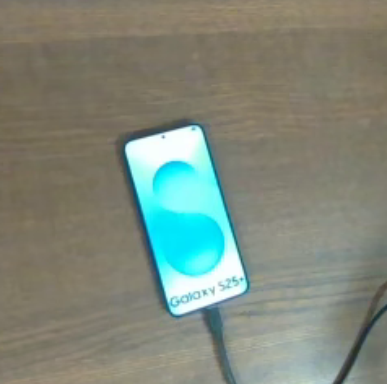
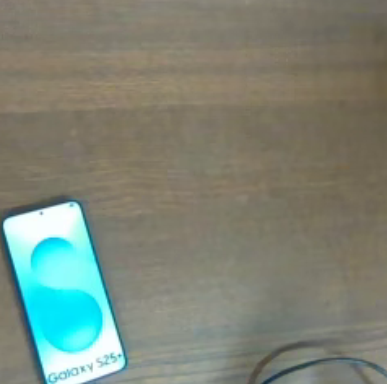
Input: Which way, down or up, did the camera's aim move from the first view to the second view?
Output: Up.
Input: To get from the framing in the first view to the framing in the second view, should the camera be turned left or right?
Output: Right.
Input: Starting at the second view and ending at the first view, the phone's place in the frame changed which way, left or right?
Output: Right.
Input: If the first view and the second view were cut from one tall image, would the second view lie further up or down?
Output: Up.
